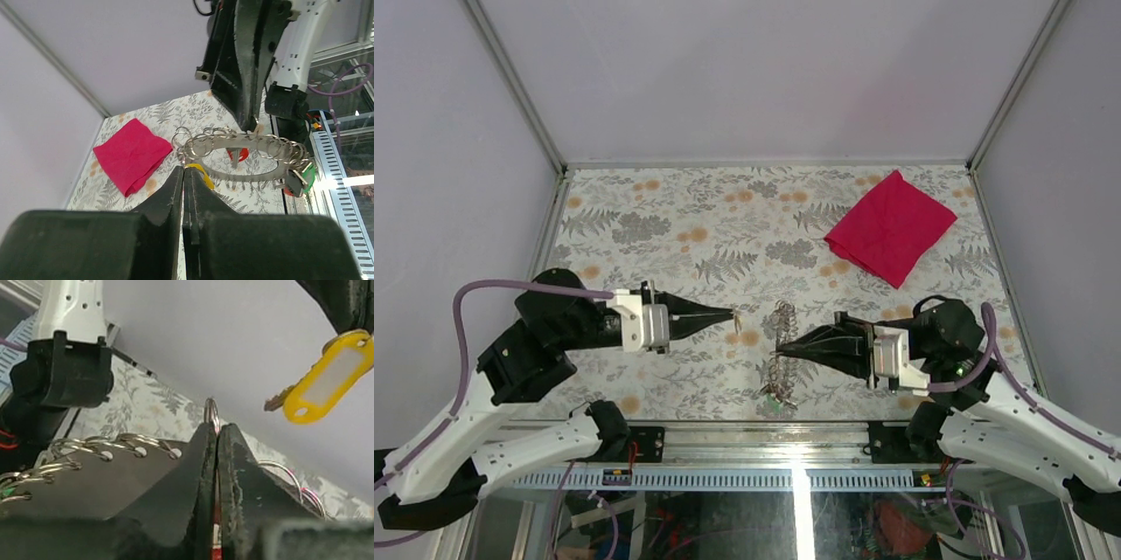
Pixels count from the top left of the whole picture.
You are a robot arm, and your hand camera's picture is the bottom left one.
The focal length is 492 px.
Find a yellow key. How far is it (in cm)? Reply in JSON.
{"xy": [330, 381], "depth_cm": 19.3}
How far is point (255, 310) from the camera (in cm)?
80.7
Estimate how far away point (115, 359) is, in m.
0.782
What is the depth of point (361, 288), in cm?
19.2
